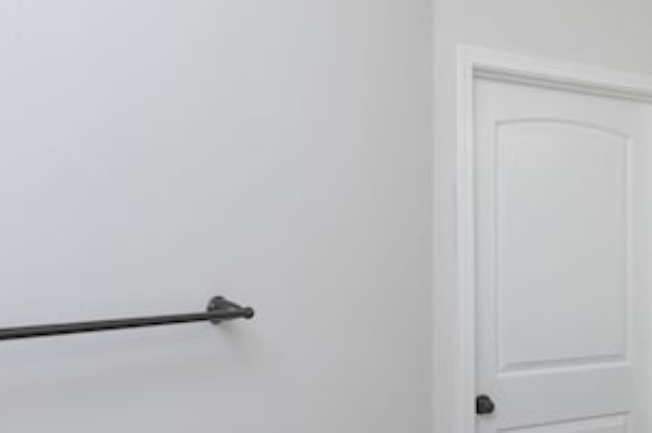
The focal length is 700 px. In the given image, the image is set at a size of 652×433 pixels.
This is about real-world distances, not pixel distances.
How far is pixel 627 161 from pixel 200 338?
1815mm

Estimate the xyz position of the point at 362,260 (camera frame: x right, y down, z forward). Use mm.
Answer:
(98, 113, 1751)

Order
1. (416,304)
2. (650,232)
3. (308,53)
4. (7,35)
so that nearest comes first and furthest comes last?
(7,35) < (308,53) < (416,304) < (650,232)

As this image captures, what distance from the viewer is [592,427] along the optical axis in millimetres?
2344

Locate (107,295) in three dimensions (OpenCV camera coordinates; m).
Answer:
(-0.32, 0.12, 1.12)

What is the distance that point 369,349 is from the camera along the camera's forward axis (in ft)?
5.80

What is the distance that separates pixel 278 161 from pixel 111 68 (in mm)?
411

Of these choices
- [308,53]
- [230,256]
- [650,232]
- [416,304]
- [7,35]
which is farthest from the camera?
[650,232]

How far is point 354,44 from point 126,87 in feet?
2.42

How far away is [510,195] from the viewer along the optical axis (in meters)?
2.30

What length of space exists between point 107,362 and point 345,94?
0.88 meters

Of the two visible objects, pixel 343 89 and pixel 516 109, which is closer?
pixel 343 89

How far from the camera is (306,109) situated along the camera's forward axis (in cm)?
158

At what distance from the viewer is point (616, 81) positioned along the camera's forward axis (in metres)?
2.36

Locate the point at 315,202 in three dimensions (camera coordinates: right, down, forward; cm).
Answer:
(-2, -3, 158)

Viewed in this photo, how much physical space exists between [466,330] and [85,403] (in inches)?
52.5

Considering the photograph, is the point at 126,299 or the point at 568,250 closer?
the point at 126,299

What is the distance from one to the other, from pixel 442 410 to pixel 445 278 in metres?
0.41

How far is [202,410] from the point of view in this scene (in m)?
1.27

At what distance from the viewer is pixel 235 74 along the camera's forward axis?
1380 millimetres

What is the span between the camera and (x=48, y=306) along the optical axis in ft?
3.41

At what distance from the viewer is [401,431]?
190 centimetres

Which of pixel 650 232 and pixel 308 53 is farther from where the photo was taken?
pixel 650 232
